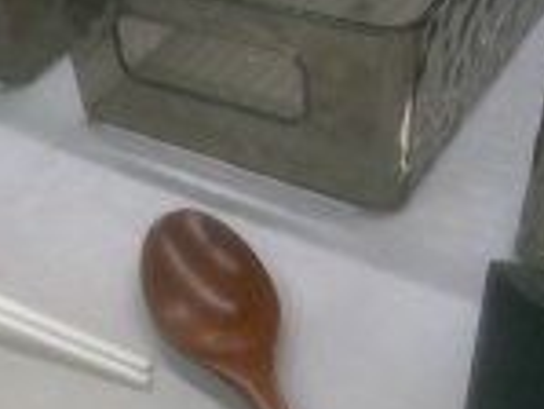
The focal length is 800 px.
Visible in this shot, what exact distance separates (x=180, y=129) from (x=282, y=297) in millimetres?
91

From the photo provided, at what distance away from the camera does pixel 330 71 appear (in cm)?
27.0

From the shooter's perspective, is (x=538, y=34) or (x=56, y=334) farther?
(x=538, y=34)

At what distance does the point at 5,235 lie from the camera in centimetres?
30.2

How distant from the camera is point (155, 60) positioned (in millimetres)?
309

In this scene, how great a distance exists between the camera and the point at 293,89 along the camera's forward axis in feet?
0.979

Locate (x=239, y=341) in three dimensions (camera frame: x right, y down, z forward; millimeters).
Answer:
(-11, 42, 242)

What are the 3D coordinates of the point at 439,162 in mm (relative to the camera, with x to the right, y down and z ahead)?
(62, -15, 322)

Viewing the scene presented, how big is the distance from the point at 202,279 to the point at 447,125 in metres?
0.118

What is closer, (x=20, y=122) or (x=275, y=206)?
(x=275, y=206)

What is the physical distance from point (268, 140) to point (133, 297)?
7.9cm

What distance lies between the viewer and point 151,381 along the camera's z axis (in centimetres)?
24.9

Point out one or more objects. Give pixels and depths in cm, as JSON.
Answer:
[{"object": "wooden spoon", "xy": [220, 304], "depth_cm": 24.9}]

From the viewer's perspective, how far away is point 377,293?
274 millimetres

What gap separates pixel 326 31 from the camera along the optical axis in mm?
259

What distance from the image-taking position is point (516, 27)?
0.354 meters

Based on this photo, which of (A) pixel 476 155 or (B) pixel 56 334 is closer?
(B) pixel 56 334

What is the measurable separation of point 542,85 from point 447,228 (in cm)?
9.4
